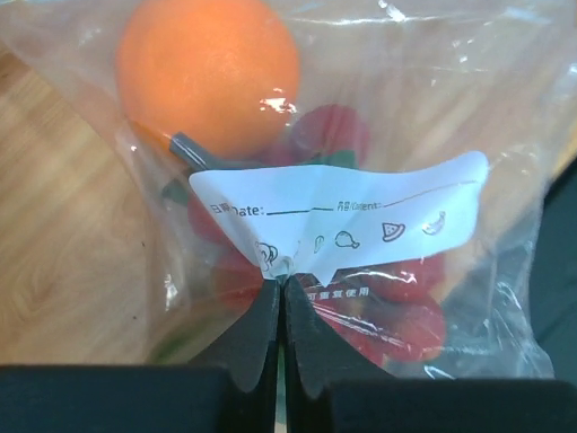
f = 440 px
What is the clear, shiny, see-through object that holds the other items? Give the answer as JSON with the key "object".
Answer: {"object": "plastic bag"}
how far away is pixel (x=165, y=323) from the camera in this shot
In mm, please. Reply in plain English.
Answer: I'd estimate 240 millimeters.
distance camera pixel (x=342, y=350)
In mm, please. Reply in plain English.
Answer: Close to 87 millimeters.
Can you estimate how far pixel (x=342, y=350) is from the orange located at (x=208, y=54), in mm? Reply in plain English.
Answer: Somewhere around 159 millimeters.
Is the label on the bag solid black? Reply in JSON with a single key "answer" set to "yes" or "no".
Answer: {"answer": "no"}
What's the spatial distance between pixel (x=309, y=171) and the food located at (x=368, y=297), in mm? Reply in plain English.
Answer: I get 55 millimeters.
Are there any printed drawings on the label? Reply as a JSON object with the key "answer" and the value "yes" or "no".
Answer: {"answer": "yes"}
